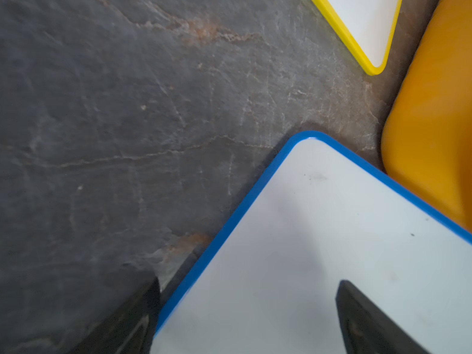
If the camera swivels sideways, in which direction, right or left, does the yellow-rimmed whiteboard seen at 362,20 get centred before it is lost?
right
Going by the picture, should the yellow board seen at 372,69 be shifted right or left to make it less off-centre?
left
